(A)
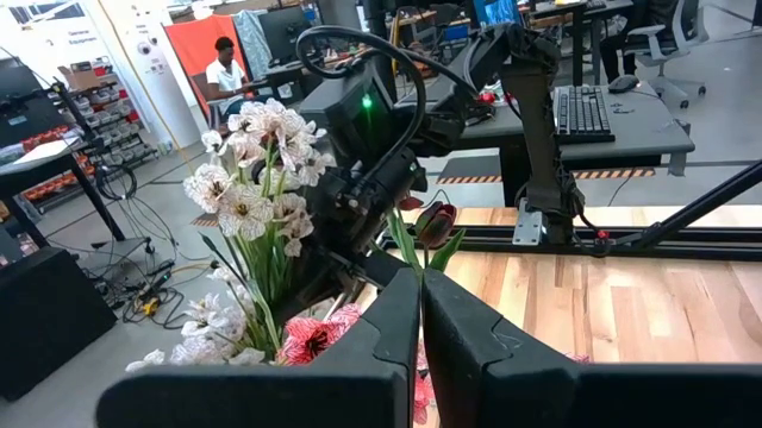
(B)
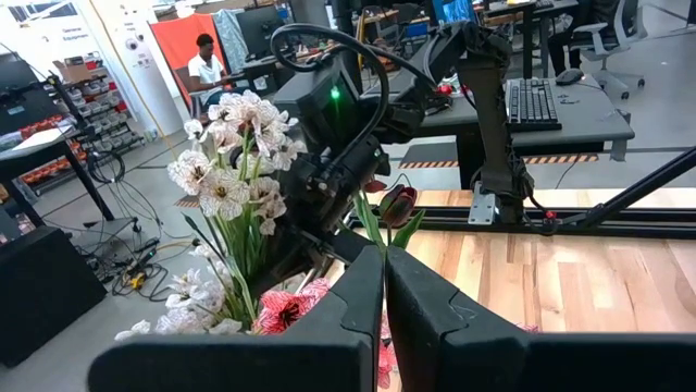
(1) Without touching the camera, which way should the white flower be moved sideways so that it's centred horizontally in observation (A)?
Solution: Right
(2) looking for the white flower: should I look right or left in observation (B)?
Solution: Left
